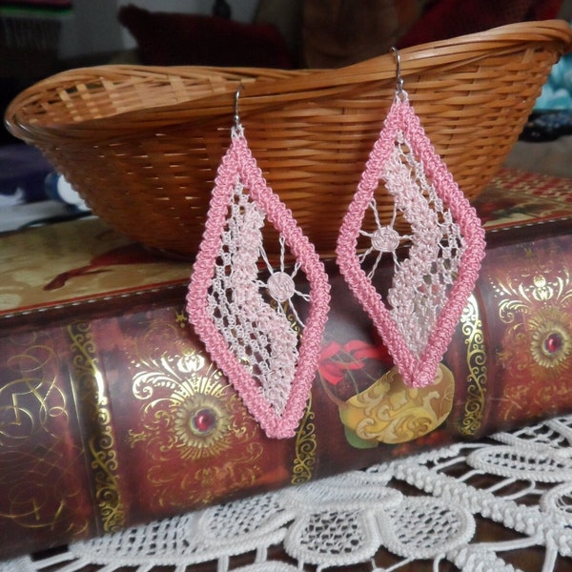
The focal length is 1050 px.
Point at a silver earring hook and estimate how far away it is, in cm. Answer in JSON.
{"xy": [398, 71], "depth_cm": 25.1}
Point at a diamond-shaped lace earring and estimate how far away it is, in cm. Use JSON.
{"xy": [255, 299], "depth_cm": 27.2}
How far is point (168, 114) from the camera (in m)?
0.252
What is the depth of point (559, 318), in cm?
30.5
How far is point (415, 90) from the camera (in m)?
0.262
